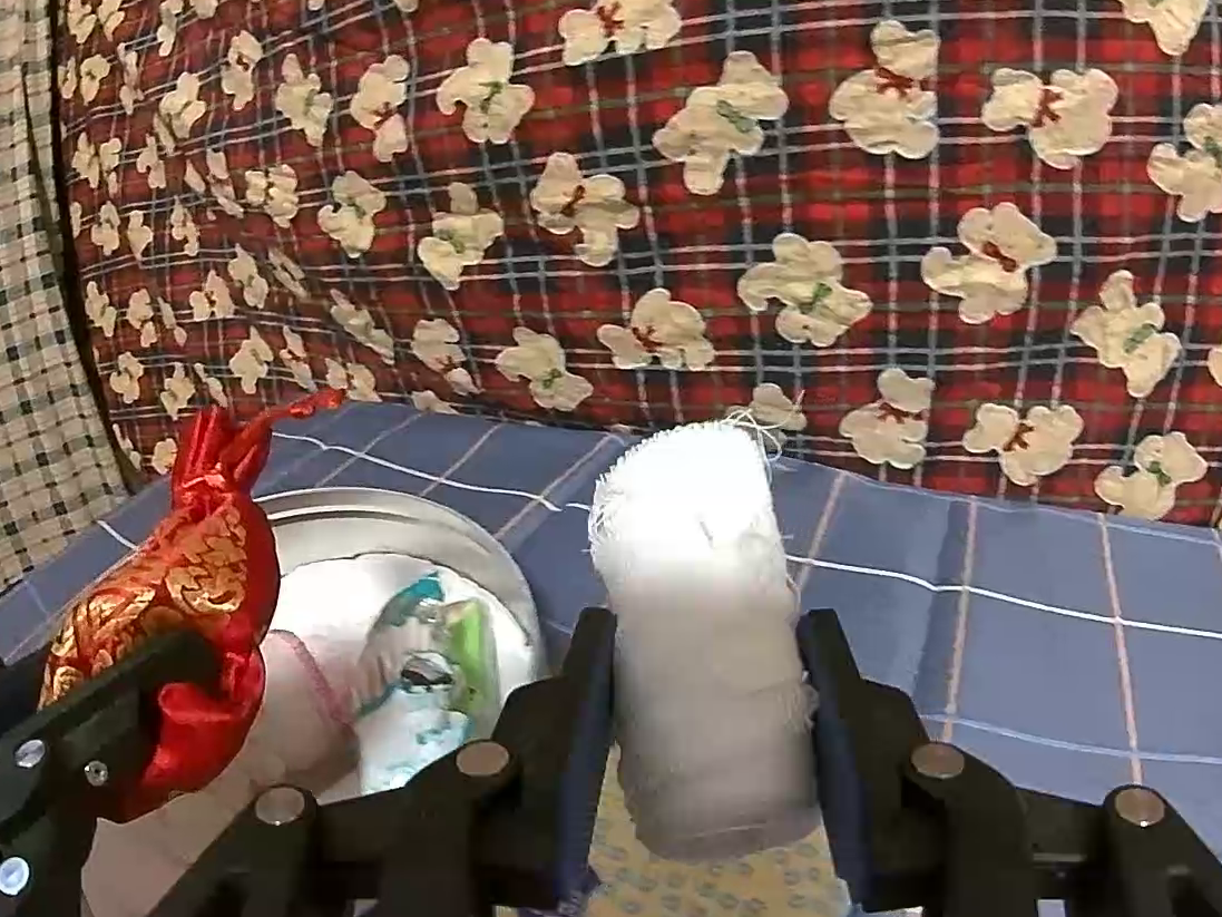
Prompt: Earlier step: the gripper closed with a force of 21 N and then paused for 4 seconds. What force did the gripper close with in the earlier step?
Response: 21 N

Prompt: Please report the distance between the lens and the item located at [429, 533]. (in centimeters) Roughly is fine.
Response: I'd say 33 cm.

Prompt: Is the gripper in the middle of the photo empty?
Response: No, it is holding a white roll.

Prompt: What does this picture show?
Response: A black gripper holds a white gauze roll over a blue checked cloth, with a shiny red and gold fabric item and a round metal container on the left and a red plaid cloth with bear shapes behind.

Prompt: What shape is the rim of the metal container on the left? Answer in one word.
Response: Round

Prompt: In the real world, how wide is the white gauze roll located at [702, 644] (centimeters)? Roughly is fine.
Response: Just about 3 cm.

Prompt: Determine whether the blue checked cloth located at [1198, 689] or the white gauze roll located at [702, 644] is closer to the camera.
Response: I'd say the white gauze roll.

